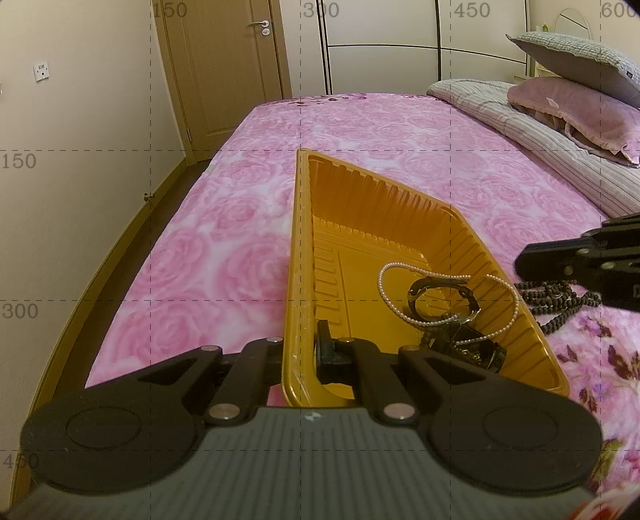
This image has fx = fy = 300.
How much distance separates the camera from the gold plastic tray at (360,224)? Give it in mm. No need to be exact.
About 321mm.
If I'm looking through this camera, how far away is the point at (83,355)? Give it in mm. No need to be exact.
About 872mm.
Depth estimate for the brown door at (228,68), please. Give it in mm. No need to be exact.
About 1735mm.
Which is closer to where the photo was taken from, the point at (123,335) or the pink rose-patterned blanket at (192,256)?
The point at (123,335).
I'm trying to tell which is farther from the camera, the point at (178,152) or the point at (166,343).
The point at (178,152).
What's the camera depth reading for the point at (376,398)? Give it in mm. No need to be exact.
About 63mm.
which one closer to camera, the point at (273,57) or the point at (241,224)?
The point at (241,224).
